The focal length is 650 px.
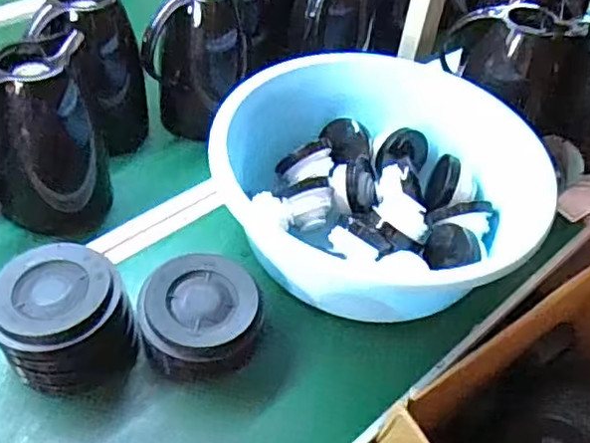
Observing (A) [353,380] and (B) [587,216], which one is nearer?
(A) [353,380]

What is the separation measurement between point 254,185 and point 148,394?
0.905 feet

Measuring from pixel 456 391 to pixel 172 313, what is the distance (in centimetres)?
31.0

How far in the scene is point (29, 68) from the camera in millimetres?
673

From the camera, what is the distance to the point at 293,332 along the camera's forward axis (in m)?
0.71

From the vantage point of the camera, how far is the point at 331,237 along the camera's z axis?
75.4 cm

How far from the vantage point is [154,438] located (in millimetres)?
601

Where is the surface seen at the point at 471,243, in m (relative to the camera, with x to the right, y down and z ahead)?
(0.195, 0.024, 0.722)

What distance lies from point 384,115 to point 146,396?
1.576 feet

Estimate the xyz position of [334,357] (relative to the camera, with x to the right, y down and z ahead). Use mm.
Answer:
(43, 148, 706)

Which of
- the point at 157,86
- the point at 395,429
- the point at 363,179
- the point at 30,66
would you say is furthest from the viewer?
the point at 157,86

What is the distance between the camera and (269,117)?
80.8cm

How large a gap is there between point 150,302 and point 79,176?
0.706ft

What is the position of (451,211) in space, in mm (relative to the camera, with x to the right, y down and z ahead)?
(184, -12, 768)

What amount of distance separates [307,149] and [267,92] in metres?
0.09

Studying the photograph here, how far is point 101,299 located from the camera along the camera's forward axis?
0.60 m

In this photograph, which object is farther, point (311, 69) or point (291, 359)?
point (311, 69)

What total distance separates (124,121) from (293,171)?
0.23 m

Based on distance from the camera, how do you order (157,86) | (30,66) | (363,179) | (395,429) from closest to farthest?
(395,429) → (30,66) → (363,179) → (157,86)

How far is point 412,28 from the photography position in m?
0.92

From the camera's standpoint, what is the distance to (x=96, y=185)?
781 millimetres

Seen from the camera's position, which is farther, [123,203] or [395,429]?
[123,203]

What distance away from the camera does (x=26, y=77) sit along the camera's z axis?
66.2cm
